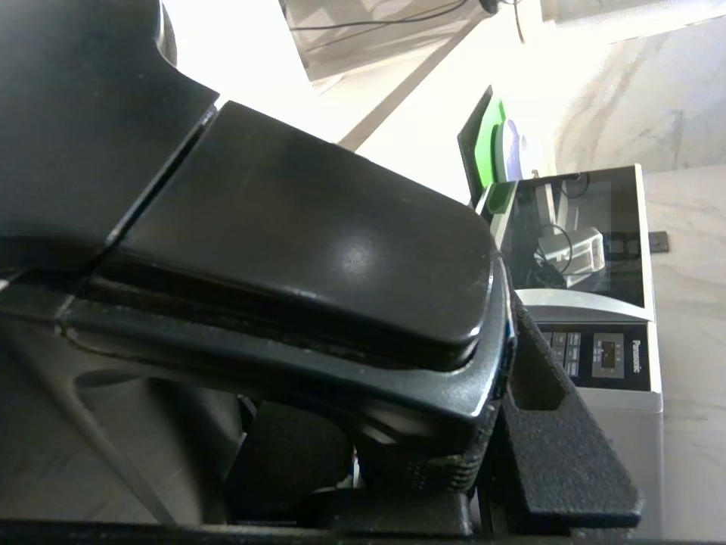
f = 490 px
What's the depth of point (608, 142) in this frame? 141.4 centimeters.
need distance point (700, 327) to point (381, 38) 112.0 centimeters.
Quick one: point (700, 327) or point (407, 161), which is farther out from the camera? Point (700, 327).
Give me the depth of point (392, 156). 66.2 centimeters.
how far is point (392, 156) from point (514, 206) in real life 27.4 centimeters.
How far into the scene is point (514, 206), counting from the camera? 82.3 centimeters.
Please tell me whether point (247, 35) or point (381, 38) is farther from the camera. Point (381, 38).
